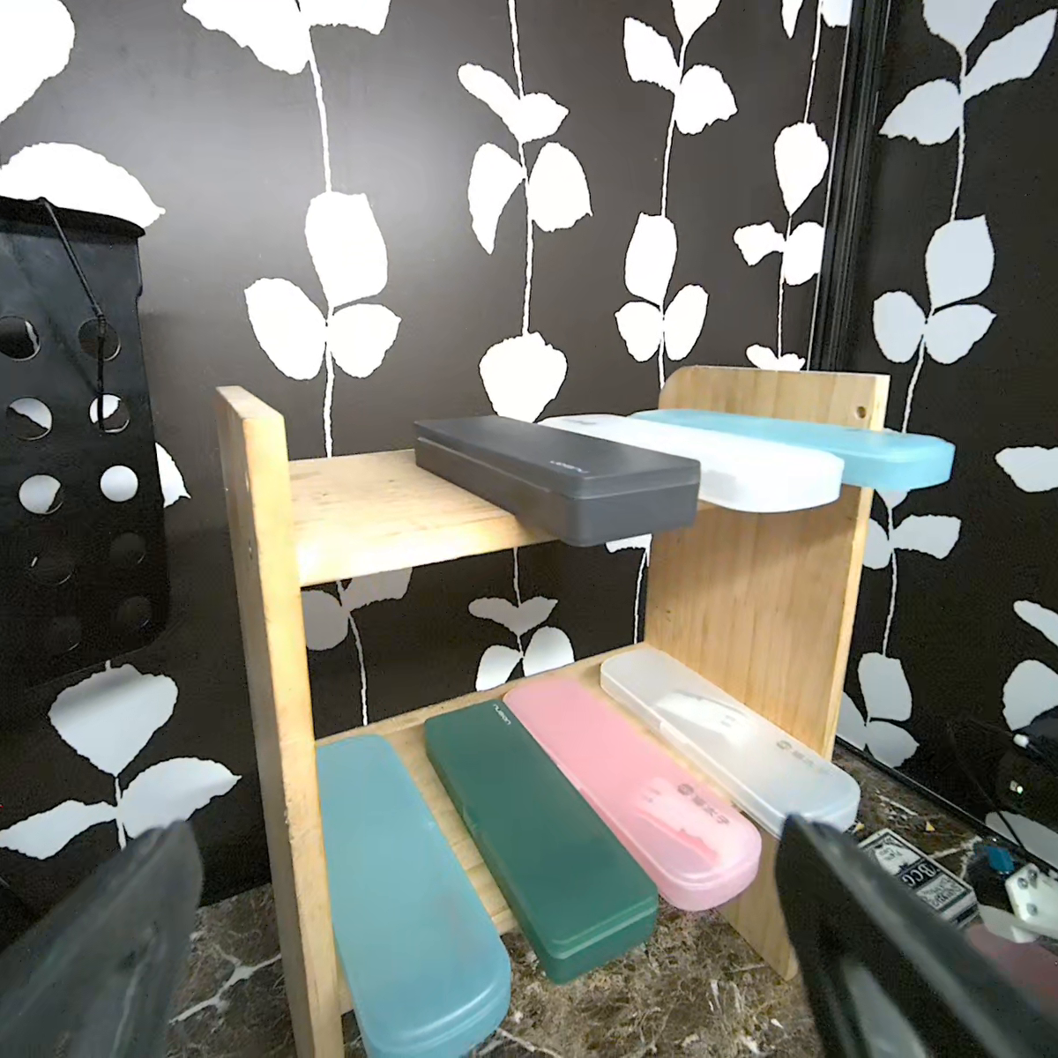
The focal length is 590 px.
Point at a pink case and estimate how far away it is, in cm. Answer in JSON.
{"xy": [677, 824], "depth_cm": 36.4}
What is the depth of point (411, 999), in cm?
27.2
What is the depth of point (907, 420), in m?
0.770
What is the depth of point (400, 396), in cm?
59.6
